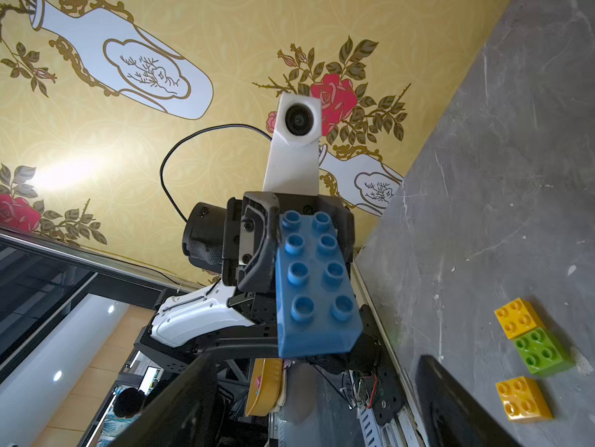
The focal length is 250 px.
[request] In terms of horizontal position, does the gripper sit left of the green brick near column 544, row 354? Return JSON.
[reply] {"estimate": true}
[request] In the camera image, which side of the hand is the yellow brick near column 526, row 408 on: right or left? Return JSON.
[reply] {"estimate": "right"}
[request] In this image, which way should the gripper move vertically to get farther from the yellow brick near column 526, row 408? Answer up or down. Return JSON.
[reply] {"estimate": "up"}
